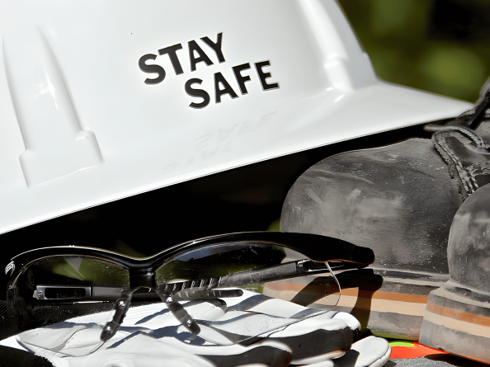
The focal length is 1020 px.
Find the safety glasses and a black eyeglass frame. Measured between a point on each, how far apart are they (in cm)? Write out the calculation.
Safety glasses: pixel (171, 273), depth: about 41.1 cm
Black eyeglass frame: pixel (203, 288), depth: about 41.6 cm
Difference across the image: about 1.5 cm
Depth difference = 41.6 - 41.1 = 0.5 cm
Total distance = sqrt(difference across the image^2 + depth difference^2) = sqrt(1.5^2 + 0.5^2) = 1.6 cm
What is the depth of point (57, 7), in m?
0.472
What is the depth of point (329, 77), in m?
0.542
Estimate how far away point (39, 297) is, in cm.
42.8
